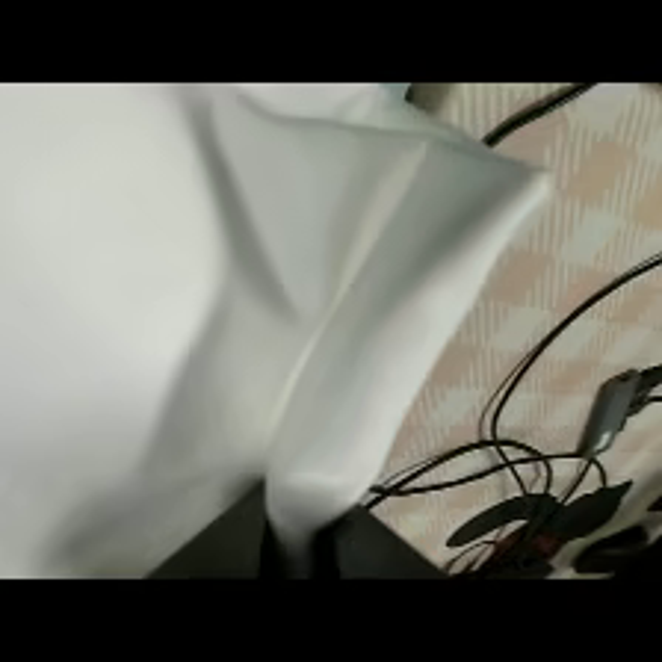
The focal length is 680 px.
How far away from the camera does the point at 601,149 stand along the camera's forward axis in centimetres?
38.7

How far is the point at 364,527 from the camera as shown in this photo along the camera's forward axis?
0.157 metres

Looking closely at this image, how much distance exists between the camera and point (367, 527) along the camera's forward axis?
0.517 feet

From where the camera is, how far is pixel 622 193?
0.423m

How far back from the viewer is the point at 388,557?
0.463ft

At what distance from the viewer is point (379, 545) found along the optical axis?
0.148 metres
